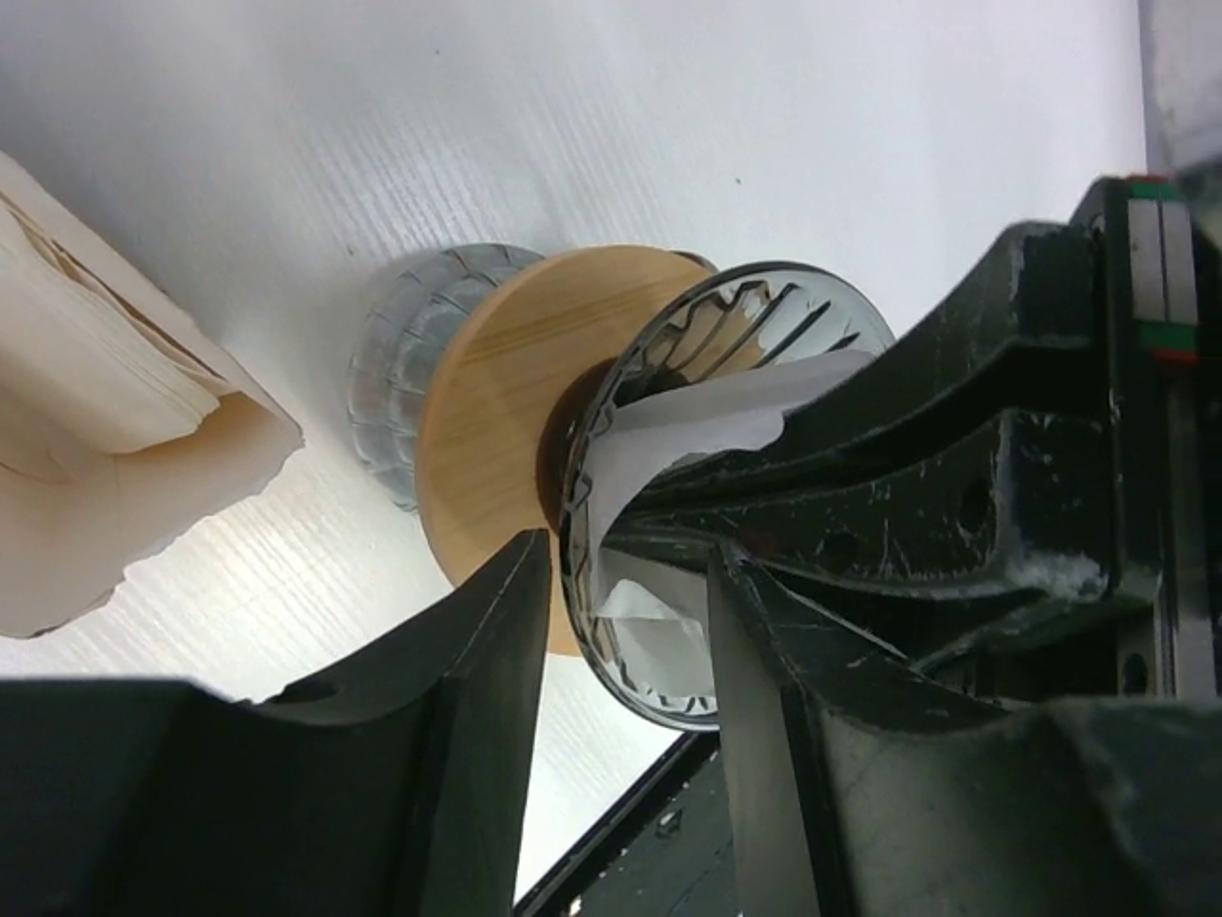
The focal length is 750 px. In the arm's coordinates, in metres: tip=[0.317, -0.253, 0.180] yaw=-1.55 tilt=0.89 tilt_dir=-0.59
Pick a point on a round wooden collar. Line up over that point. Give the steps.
Round wooden collar: pixel (569, 314)
Going straight down, the gripper lands at: (506, 503)
Gap right in the image ≈ 0.020 m
Gap up in the image ≈ 0.048 m
Image right, in the arm's axes = (cos(yaw), sin(yaw)) = (cos(-1.55), sin(-1.55)) = (0.021, -1.000)
Image up, in the arm's axes = (-sin(yaw), cos(yaw)) = (1.000, 0.021)
Move = gap right × image right + gap up × image up = 0.020 × (0.021, -1.000) + 0.048 × (1.000, 0.021) = (0.048, -0.019) m
Target = tip + move = (0.317, -0.253) + (0.048, -0.019) = (0.365, -0.272) m
Length of the move = √(0.048² + (-0.019)²) = 0.052 m
Lined up before moving (within 0.02 m)? 0.052 ≥ 0.02, so no
